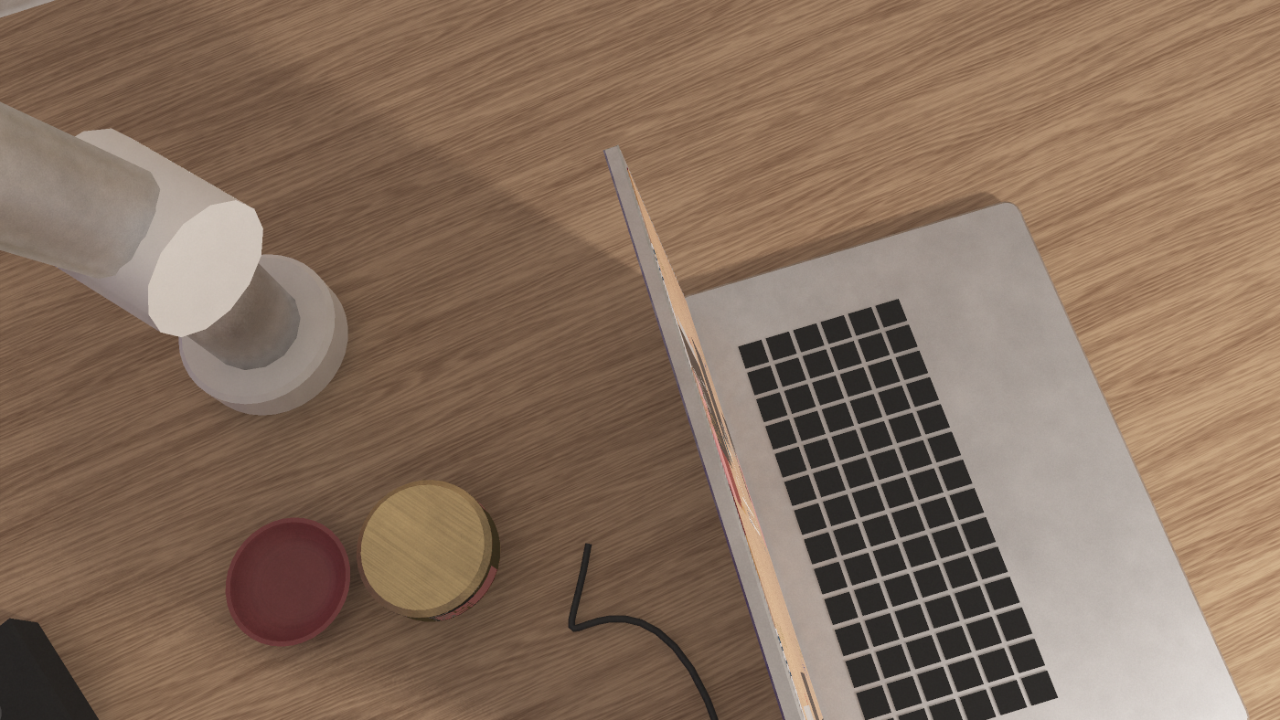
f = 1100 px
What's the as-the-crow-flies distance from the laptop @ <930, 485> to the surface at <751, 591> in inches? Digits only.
10.3

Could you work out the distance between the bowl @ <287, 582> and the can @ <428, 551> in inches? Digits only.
4.1

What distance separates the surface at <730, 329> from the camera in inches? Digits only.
28.7

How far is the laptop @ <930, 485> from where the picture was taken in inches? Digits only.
27.0

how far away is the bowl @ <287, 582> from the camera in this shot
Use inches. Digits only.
27.7

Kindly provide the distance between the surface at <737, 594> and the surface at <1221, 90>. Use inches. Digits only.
19.4

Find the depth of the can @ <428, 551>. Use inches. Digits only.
26.5

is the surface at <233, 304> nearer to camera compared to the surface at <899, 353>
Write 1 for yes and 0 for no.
1

